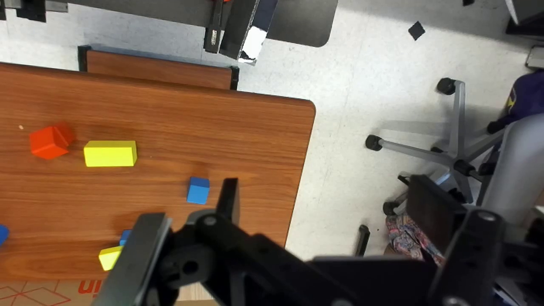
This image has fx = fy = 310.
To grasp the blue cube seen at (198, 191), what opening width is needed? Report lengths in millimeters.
30mm.
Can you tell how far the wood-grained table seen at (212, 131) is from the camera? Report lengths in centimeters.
46.1cm.
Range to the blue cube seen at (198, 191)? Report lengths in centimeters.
46.1cm.
